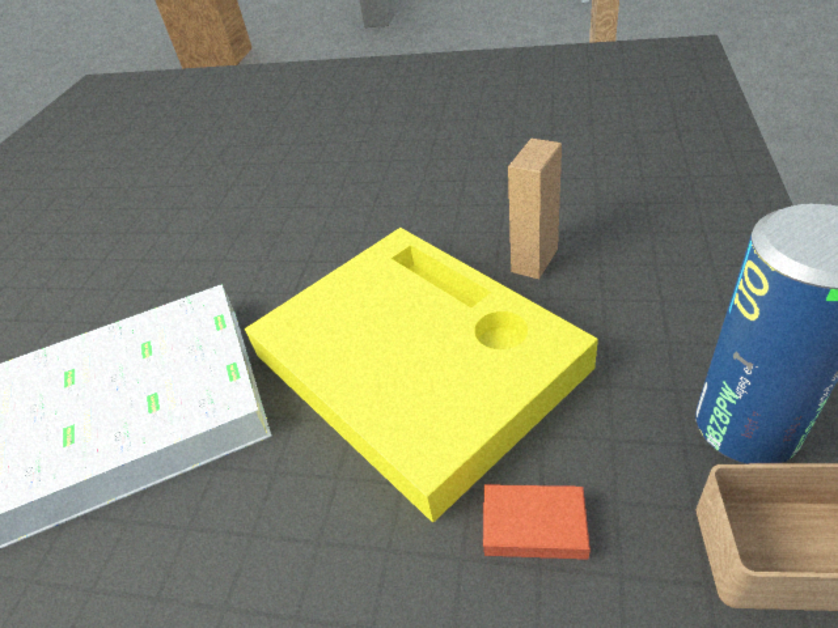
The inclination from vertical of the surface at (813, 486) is 0°.
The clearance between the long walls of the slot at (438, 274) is 2.0 cm.
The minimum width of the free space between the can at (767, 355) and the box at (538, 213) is 14.1 cm.
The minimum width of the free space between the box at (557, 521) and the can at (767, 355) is 7.6 cm.
